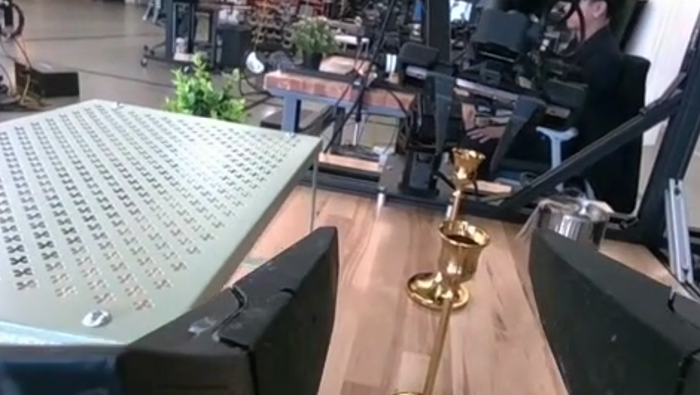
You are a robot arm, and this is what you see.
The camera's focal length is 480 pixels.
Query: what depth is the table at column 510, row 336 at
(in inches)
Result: 18.5 inches
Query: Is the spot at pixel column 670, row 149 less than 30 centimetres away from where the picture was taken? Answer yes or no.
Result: no
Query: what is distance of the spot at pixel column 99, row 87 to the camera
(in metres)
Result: 3.785 metres
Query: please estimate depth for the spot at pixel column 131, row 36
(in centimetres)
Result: 461.8 centimetres
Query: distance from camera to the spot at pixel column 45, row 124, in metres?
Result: 0.402 metres
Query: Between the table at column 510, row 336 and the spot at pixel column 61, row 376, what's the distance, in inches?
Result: 19.1 inches
